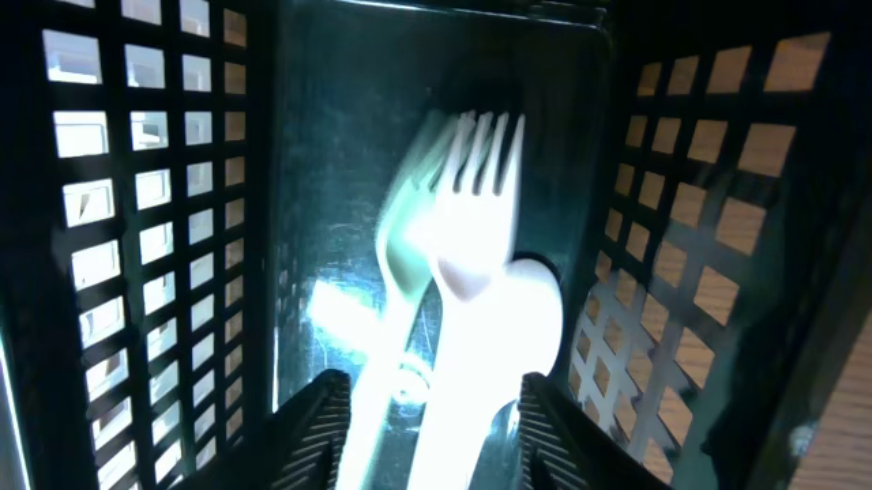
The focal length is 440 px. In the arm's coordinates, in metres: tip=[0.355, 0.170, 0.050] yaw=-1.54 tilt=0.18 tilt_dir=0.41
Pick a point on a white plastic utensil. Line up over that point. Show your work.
White plastic utensil: at (401, 232)
Spot straight below the gripper: (442, 318)
Error right in the picture ≈ -0.012 m
Error up in the picture ≈ 0.026 m
Picture right, in the arm's axes = (cos(yaw), sin(yaw)) = (cos(-1.54), sin(-1.54)) = (0.031, -1.000)
Picture up, in the arm's axes = (-sin(yaw), cos(yaw)) = (1.000, 0.031)
Move = error right × picture right + error up × picture up = -0.012 × (0.031, -1.000) + 0.026 × (1.000, 0.031) = (0.026, 0.013) m
Target = tip + move = (0.355, 0.170) + (0.026, 0.013) = (0.381, 0.183) m
Length of the move = √(0.026² + 0.013²) = 0.029 m
Lined up before moving (within 0.02 m)? 0.029 ≥ 0.02, so no
